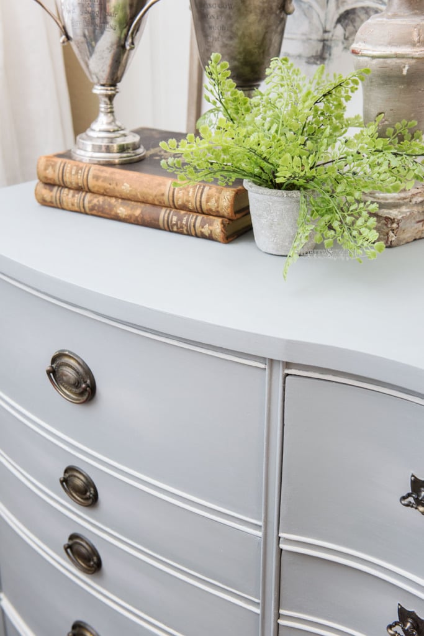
Which has the lower depth value, the gray concrete pot or the trophy pedestal foot?
[A] the trophy pedestal foot [B] the gray concrete pot
=> [B]
How far would I have to move to get from the book spine at pixel column 138, row 186 to the trophy pedestal foot at pixel column 108, row 148 in a straight line? Measure in meters. No need to be exact.
=> 0.1 m.
i need the depth for the book spine at pixel column 138, row 186
[A] 2.6 m [B] 0.6 m [C] 0.3 m [D] 1.2 m
=> [D]
Does the surface at column 282, row 430 sit beyond the 0.47 m mark from the camera?
[A] Yes [B] No
=> [A]
